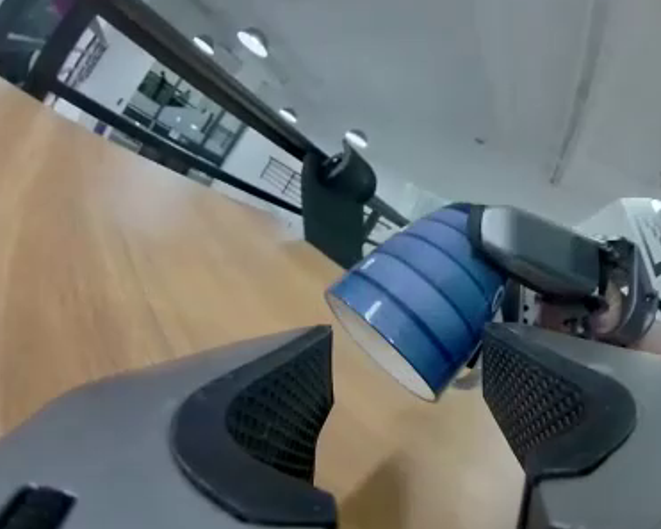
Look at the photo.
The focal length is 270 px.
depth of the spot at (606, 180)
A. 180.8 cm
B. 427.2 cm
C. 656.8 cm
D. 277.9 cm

D

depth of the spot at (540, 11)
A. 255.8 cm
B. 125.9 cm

B

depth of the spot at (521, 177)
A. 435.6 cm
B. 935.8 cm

A

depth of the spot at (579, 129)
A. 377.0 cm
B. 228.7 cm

B

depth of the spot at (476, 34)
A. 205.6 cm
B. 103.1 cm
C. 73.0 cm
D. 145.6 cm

A

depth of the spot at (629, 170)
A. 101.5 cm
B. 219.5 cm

B

